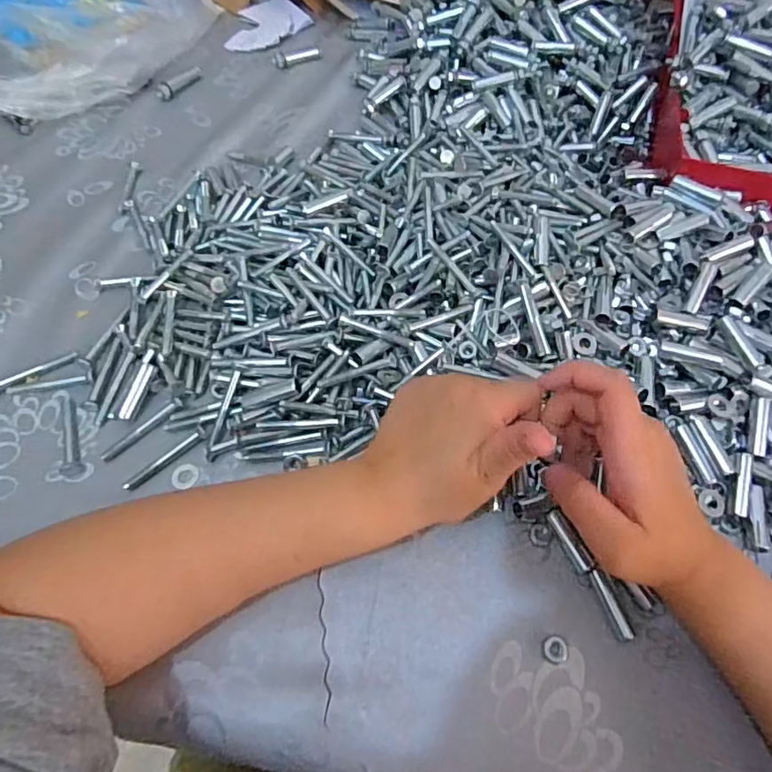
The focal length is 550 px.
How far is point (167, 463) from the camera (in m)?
0.35
